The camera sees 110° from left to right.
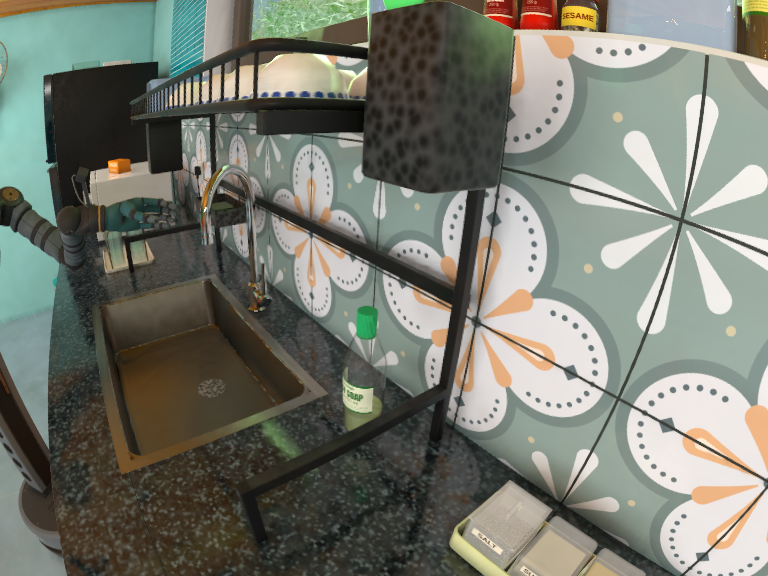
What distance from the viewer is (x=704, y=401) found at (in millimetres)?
350

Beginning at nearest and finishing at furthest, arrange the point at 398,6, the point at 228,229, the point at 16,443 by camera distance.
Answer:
1. the point at 398,6
2. the point at 16,443
3. the point at 228,229

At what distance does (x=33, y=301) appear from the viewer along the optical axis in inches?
92.81

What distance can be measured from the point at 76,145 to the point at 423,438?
234.6 cm

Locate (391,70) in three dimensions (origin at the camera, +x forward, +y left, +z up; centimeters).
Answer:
(28.6, -0.6, 17.3)

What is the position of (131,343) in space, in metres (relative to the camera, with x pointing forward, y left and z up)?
(1.101, 0.812, -0.178)

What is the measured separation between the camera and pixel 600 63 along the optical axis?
1.186ft

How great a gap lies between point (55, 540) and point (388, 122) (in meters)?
1.579

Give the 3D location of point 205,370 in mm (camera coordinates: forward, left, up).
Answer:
(1059, 515, -238)

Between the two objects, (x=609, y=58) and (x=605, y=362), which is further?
(x=605, y=362)

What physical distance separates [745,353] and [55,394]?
1.176 m

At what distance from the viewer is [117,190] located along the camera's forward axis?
144.7 cm

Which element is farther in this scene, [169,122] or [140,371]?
[169,122]

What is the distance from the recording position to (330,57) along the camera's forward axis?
0.732 m

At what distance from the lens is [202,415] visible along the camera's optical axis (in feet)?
2.940

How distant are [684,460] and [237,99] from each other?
0.646 meters

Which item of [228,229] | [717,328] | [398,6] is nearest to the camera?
[398,6]

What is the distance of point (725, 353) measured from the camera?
0.325 m

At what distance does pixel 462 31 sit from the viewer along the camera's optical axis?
25.1 cm

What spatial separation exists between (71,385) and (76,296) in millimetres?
508

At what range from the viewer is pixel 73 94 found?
61.73 inches

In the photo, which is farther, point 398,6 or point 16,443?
point 16,443

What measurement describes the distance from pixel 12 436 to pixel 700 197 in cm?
174.3
